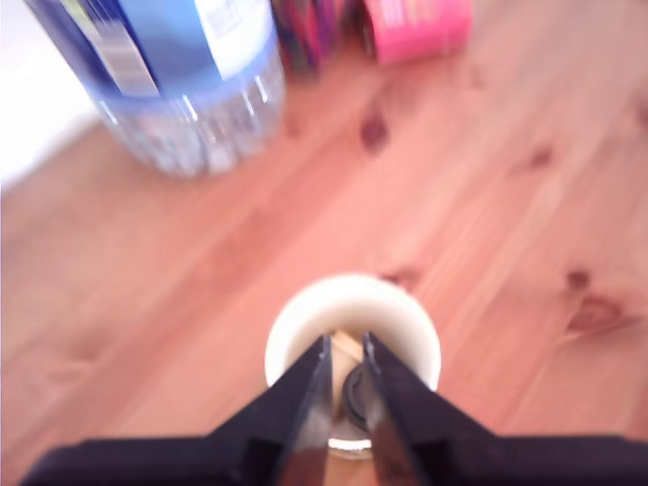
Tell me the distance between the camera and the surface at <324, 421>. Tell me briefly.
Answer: 10.5 centimetres, roughly.
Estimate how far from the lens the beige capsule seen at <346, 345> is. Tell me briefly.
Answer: 26.1 centimetres or so.
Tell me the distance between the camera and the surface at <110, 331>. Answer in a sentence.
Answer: It's roughly 31.9 centimetres from the lens.
